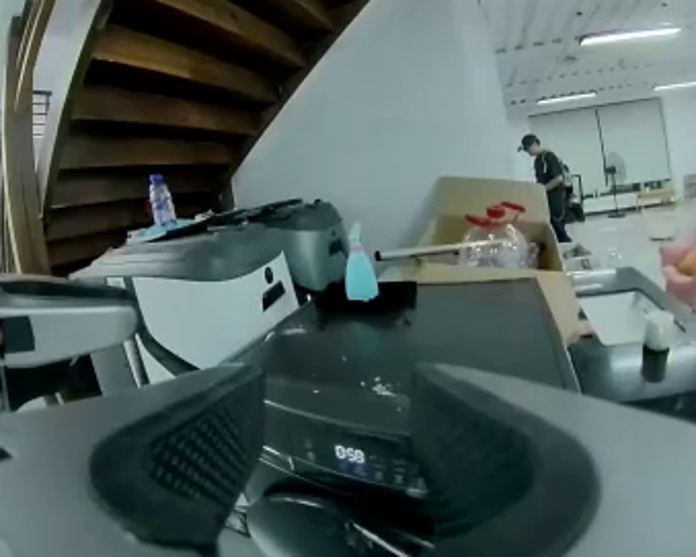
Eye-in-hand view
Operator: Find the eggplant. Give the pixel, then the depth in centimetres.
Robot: not in this picture
